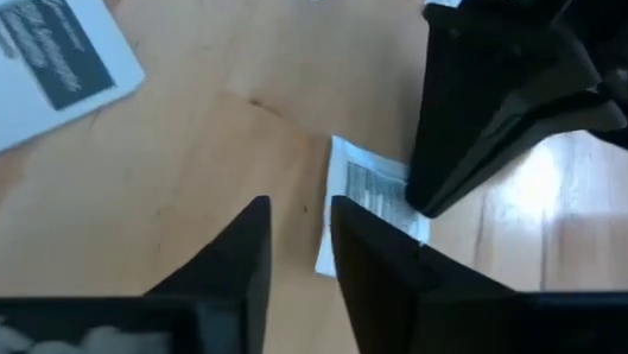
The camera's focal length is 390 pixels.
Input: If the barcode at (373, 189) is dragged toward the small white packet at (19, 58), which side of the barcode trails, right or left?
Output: Right.
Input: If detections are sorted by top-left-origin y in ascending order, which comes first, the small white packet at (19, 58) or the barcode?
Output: The small white packet.
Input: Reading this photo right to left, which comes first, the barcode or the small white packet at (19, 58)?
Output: The barcode.
